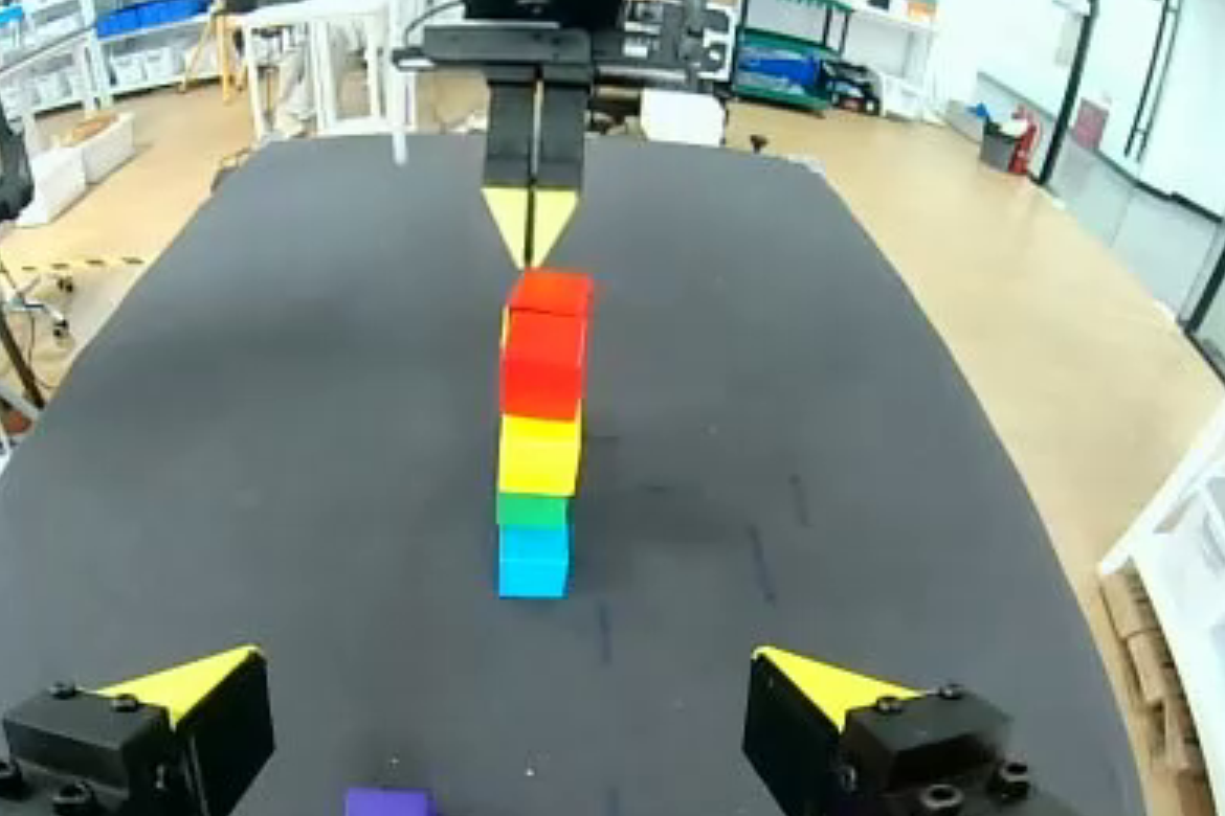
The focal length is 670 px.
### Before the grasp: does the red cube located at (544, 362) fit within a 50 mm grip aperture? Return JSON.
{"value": true}

